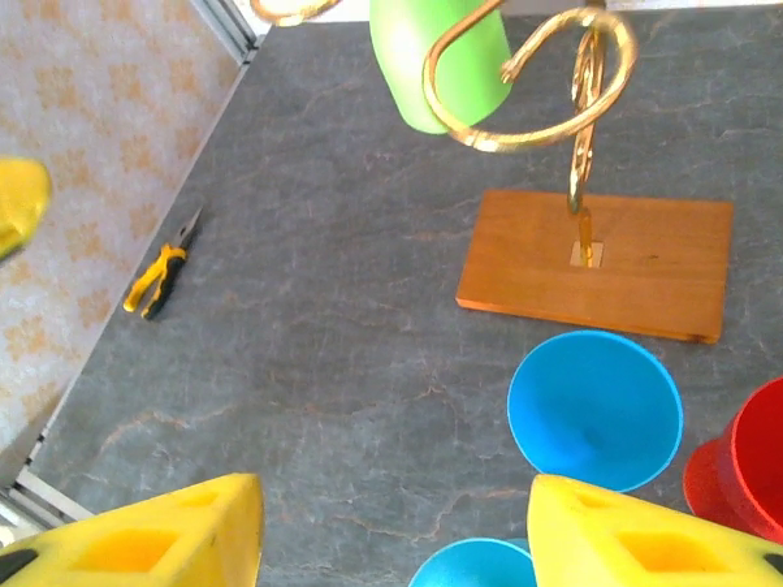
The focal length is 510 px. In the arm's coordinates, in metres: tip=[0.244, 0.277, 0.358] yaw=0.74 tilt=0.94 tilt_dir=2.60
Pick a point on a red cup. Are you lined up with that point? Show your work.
Red cup: pixel (747, 495)
Where the gripper would land if it went straight down: (557, 531)
Gap right in the picture ≈ 0.096 m
Gap up in the picture ≈ 0.011 m
Picture right, in the arm's axes = (cos(yaw), sin(yaw)) = (cos(0.74), sin(0.74)) = (0.738, 0.674)
Picture up, in the arm's axes = (-sin(yaw), cos(yaw)) = (-0.674, 0.738)
Move = gap right × picture right + gap up × picture up = 0.096 × (0.738, 0.674) + 0.011 × (-0.674, 0.738) = (0.063, 0.073) m
New position = tip + move = (0.244, 0.277) + (0.063, 0.073) = (0.307, 0.350) m
Length of the move = √(0.063² + 0.073²) = 0.096 m
Lined up (within 0.02 m)? 0.096 ≥ 0.02, so no
